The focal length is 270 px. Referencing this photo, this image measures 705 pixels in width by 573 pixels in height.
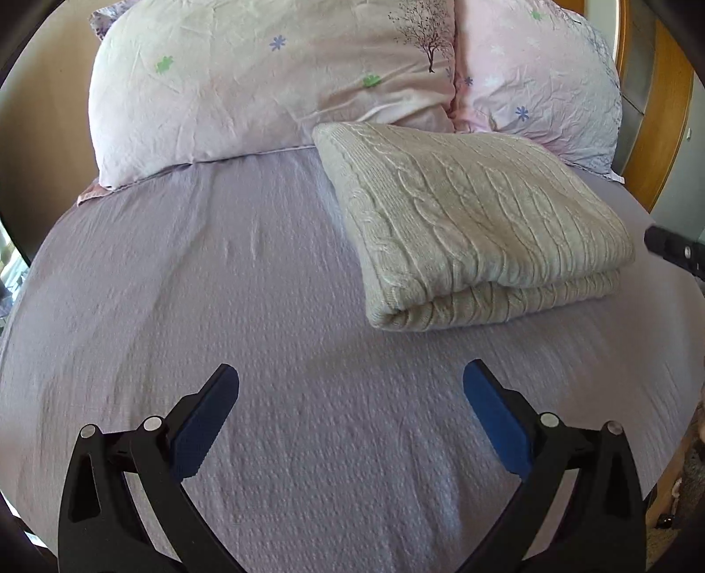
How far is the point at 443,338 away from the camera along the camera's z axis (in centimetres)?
13.8

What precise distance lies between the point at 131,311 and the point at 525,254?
24.7cm

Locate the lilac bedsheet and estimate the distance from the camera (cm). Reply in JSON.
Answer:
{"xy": [220, 287], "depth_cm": 15.6}

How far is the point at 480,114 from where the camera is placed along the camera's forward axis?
0.299 metres

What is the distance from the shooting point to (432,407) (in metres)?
0.114

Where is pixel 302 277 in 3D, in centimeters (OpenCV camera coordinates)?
(-2.9, -0.6, 16.1)

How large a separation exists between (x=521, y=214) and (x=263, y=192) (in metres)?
0.202

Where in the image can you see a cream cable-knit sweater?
(466, 211)

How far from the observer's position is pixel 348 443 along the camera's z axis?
0.104 meters

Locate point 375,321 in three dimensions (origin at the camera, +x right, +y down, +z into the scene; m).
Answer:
(0.010, 0.014, 0.111)

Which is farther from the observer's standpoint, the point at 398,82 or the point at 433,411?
the point at 398,82

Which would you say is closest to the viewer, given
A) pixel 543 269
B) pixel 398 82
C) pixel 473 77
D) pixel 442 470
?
pixel 442 470

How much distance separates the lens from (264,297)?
0.151 meters

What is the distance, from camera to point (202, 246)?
0.181 m

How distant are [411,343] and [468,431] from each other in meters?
0.054

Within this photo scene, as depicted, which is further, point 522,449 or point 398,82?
point 398,82

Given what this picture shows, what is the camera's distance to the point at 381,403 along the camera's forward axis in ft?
0.380

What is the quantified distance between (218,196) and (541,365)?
0.287 m

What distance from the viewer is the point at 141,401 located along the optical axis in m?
0.107
